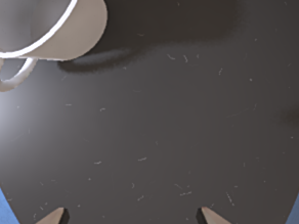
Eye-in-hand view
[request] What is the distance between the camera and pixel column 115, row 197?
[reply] 8.3 in
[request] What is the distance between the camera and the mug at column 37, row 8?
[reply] 6.0 in
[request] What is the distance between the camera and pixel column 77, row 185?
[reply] 8.0 in
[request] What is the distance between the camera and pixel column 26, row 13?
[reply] 5.6 in
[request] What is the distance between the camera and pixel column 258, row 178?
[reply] 8.7 in
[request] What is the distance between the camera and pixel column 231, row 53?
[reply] 7.1 in
